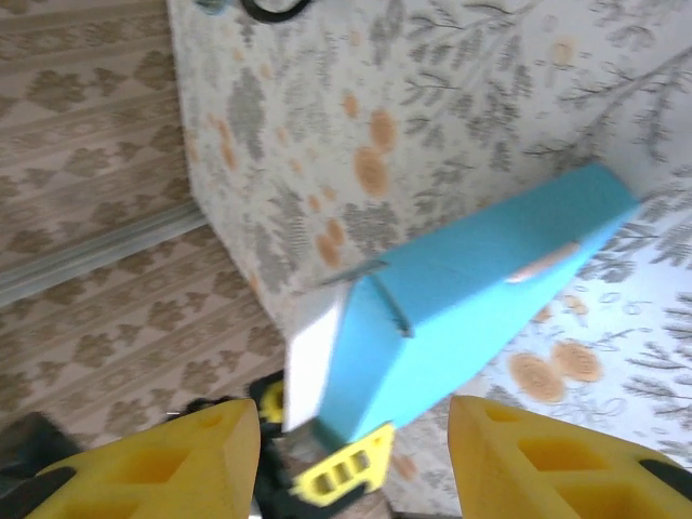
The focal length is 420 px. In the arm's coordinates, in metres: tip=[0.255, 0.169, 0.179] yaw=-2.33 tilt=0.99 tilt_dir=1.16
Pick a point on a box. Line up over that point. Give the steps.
Box: at (487, 281)
Where the gripper would land: right of the picture
Gap right in the picture ~ -0.019 m
Gap up in the picture ~ -0.012 m
Picture right, in the arm's axes = (cos(yaw), sin(yaw)) = (cos(-2.33), sin(-2.33)) = (-0.688, -0.725)
Picture up, in the arm's axes = (-sin(yaw), cos(yaw)) = (0.725, -0.688)
Move = gap right * picture right + gap up * picture up = -0.019 * (-0.688, -0.725) + (-0.012) * (0.725, -0.688) = (0.004, 0.022) m
Target = tip + move = (0.255, 0.169) + (0.004, 0.022) = (0.259, 0.191) m
Distance to move = sqrt(0.004**2 + 0.022**2) = 0.022 m
Lined up before moving (within 0.02 m)? 0.022 >= 0.02, so no
